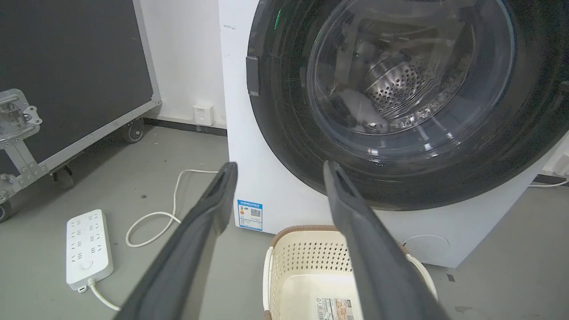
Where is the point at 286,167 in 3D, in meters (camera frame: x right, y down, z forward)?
(0.007, 0.027, 0.443)

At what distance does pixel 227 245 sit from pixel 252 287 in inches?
5.52

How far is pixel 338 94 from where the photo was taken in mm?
415

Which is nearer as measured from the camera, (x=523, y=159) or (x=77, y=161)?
(x=523, y=159)

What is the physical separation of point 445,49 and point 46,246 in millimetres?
1063

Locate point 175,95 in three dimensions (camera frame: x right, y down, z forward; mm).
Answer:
(-549, -300, 1095)

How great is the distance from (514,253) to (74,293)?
122.5 cm

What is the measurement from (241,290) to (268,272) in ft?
0.593

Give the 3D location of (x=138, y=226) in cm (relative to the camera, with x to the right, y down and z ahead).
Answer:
(-45.0, 22.3, 65.9)

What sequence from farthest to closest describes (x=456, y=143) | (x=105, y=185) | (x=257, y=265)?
(x=105, y=185) → (x=257, y=265) → (x=456, y=143)

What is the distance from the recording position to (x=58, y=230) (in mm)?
628

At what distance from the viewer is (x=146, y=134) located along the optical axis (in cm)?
115.3

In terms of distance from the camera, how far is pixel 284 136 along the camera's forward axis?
16.06 inches

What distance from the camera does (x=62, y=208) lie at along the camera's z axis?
0.701 meters

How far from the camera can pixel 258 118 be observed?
398mm

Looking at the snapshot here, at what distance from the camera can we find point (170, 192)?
2.578 ft

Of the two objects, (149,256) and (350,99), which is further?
(149,256)

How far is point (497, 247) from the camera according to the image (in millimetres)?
641

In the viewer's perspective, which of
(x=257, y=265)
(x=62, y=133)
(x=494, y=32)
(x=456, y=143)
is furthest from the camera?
(x=62, y=133)

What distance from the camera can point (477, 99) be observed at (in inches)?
13.84

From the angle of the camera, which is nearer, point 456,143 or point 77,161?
point 456,143

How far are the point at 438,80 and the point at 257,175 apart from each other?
0.403 m

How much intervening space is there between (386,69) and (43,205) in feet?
3.658
